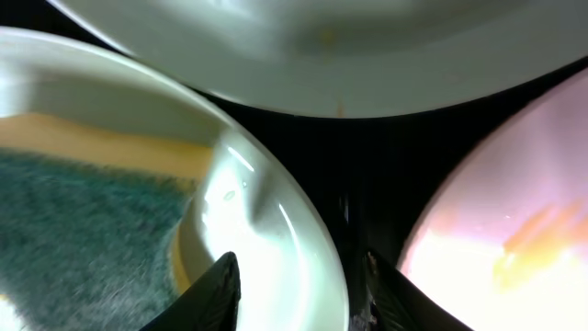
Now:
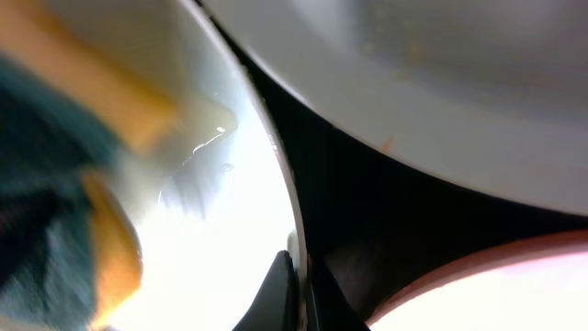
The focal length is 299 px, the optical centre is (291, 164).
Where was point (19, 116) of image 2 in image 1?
out of view
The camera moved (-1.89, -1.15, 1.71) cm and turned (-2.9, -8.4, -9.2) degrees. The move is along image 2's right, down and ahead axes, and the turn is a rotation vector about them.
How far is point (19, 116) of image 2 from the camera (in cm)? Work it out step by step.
In image 1: out of view, so can't triangulate
Estimated depth: about 9.9 cm
